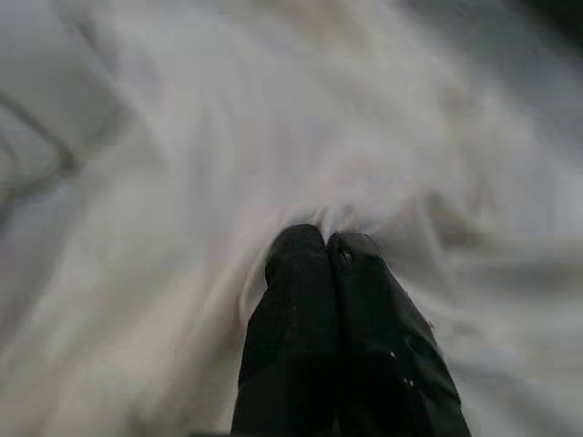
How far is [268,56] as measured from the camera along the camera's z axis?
0.442 feet

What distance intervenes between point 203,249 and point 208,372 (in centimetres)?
3.1

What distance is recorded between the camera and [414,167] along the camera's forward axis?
0.114 m

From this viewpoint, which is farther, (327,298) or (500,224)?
(500,224)

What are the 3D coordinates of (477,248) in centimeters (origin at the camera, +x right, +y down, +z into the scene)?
(5.2, 0.8, 10.4)

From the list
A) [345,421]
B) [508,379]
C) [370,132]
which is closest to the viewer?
[345,421]

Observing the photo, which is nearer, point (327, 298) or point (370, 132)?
point (327, 298)

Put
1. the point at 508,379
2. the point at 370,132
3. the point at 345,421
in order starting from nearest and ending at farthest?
the point at 345,421 → the point at 508,379 → the point at 370,132

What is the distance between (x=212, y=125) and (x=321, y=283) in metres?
0.069

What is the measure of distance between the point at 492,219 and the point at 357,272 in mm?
61

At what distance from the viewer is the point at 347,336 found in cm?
6.2

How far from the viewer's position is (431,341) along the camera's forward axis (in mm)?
61

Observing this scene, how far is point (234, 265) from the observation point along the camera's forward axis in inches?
3.72

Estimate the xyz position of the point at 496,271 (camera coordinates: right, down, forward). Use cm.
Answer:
(5.7, 1.4, 10.3)

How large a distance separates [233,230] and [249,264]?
0.49 inches

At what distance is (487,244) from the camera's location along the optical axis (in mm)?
105

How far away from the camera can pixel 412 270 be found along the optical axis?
101 mm

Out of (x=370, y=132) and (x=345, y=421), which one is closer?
(x=345, y=421)

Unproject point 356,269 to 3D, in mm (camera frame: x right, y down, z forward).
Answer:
(12, 9, 72)

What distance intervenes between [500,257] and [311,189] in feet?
0.186

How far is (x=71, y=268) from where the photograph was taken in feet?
0.311

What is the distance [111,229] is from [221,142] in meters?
0.041

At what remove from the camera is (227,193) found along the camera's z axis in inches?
4.25
